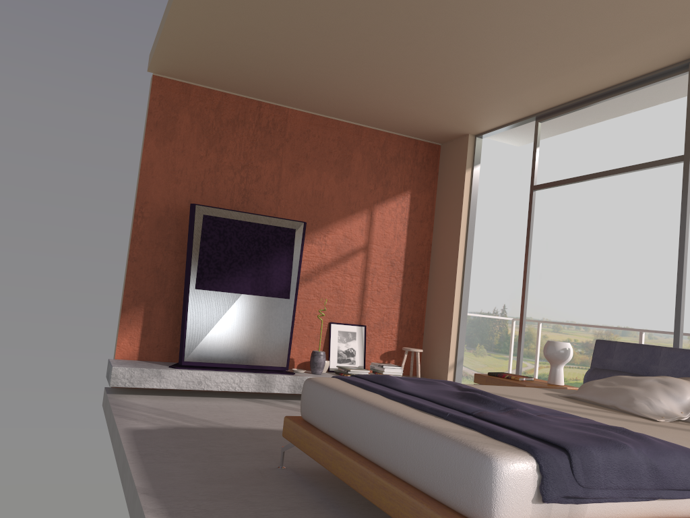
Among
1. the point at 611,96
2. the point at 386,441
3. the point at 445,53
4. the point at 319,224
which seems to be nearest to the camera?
the point at 386,441

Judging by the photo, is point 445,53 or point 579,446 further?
point 445,53

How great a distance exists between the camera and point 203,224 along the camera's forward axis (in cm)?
582

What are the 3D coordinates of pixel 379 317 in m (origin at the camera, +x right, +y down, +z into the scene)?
(0.40, 0.69, 7.05)

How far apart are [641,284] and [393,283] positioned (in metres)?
17.9

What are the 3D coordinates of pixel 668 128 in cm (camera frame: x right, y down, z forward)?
(1201, -484, 2217)

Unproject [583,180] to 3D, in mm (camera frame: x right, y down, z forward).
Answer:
(2177, -717, 5461)

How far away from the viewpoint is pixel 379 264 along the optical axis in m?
7.08

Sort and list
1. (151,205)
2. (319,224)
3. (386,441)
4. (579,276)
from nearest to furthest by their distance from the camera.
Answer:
(386,441), (151,205), (319,224), (579,276)

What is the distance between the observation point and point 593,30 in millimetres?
4298

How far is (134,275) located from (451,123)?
12.3 ft

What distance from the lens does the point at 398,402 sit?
289cm

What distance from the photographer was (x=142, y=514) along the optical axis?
2.68m

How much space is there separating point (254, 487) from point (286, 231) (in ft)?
11.1

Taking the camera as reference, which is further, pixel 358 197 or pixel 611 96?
pixel 358 197

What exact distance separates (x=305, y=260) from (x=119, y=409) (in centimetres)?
262

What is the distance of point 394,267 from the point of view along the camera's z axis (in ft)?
23.5

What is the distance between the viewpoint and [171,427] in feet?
14.4

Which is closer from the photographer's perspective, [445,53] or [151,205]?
[445,53]

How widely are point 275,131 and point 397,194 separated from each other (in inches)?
64.8

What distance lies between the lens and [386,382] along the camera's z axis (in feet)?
11.2

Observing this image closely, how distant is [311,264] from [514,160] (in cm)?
1859

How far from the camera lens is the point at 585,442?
7.19 feet
